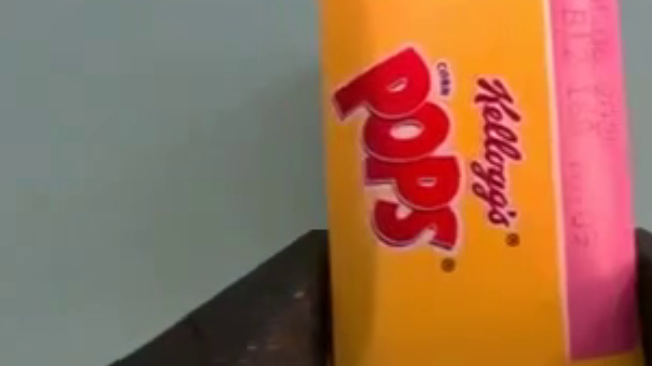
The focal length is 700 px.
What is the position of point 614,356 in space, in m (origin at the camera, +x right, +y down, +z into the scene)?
(0.036, 0.022, 0.085)

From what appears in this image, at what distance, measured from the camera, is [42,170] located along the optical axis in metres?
0.218

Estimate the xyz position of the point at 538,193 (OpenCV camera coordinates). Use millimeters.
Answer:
(26, 1, 84)

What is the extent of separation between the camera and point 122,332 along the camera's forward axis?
21.5 cm

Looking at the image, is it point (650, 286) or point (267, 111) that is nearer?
point (650, 286)

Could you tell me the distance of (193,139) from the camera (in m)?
0.215

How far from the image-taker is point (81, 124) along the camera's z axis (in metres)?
0.217

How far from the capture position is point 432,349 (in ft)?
0.282

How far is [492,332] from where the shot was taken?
0.085 m

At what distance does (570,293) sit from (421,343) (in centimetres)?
1.9

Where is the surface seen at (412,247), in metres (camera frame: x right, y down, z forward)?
(0.011, 0.008, 0.085)

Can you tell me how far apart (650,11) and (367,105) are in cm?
15.9

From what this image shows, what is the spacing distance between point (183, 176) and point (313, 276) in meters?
0.131

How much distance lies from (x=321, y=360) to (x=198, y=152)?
13.0 centimetres

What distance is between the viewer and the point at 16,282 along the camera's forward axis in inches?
8.58

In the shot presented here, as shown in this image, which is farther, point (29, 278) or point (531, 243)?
point (29, 278)

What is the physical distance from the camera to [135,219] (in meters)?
0.216

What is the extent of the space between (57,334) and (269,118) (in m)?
0.087

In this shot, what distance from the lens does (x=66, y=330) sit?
8.53 inches

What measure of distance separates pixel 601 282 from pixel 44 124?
17.9 cm
